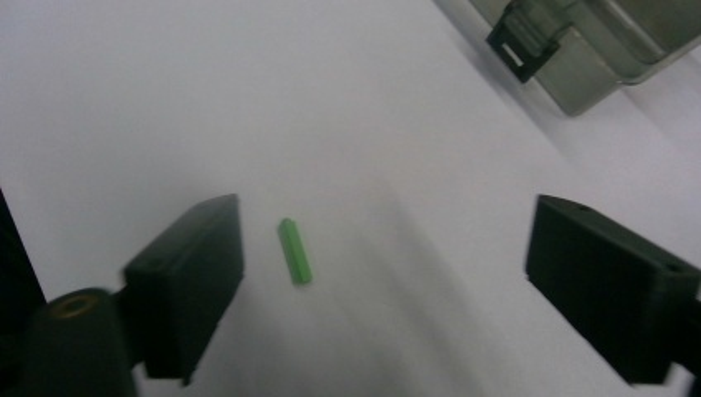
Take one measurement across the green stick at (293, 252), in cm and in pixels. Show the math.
True size ≈ 2.7 cm
Edges: (283, 219), (304, 283)
Size in the image = √((304 − 283)² + (283 − 219)²) = 67 px
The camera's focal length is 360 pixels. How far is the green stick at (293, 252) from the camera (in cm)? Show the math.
Distance from the camera = focal length × true size ÷ size in the image = 360 × 2.7 ÷ 67 = 14.5 cm
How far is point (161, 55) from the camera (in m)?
0.16
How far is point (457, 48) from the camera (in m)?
0.17
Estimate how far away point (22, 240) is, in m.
0.14
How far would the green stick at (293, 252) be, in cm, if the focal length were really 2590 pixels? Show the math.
Distance from the camera = focal length × true size ÷ size in the image = 2590 × 2.7 ÷ 67 = 104.4 cm
